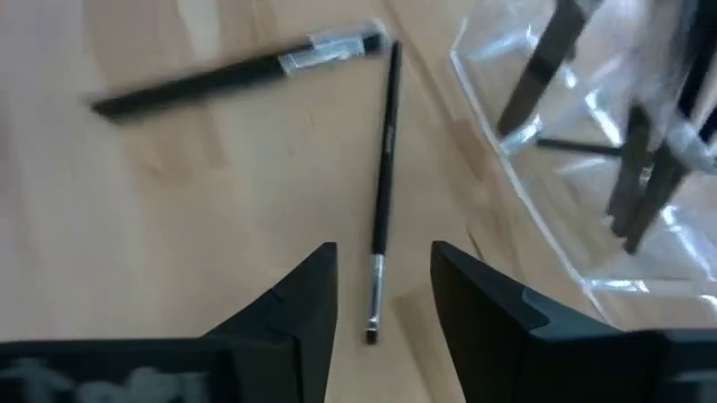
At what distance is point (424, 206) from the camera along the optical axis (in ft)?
0.538

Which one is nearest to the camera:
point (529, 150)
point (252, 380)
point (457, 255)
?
point (252, 380)

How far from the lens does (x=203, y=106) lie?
0.553 feet

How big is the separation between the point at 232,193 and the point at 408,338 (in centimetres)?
9.8

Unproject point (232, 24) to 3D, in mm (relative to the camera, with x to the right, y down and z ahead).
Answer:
(-62, -87, 179)

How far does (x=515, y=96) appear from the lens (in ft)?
0.566

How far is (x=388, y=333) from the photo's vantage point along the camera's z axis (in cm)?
15.1

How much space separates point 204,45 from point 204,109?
0.034m

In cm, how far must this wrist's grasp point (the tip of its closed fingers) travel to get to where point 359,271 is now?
5.0

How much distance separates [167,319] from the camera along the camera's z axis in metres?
0.147

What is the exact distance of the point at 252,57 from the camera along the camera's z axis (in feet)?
0.575

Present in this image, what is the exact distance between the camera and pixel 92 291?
0.148 m

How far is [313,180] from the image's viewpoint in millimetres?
164

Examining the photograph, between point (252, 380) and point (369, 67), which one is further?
point (369, 67)

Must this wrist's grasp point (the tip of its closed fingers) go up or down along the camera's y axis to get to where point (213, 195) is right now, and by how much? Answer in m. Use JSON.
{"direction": "up", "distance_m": 0.020}

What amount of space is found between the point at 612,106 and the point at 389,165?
120mm

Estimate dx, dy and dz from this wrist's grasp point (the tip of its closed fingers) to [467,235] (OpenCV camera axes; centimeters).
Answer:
(3.9, -0.2, 5.3)

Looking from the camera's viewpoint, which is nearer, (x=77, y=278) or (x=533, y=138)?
(x=77, y=278)

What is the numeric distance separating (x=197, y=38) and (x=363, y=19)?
0.083 meters

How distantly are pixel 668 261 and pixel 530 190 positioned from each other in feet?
0.232

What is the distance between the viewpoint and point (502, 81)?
18.0cm

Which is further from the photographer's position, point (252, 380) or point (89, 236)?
point (89, 236)

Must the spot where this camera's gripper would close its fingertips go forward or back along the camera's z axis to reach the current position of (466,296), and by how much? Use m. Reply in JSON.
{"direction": "back", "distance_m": 0.028}

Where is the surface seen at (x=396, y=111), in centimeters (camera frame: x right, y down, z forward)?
(1.9, -4.1, 17.2)

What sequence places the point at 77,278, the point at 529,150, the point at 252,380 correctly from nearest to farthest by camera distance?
the point at 252,380
the point at 77,278
the point at 529,150

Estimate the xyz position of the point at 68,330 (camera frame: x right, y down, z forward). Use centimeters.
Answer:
(-11.6, 5.3, 14.4)

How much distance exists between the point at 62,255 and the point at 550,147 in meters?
0.224
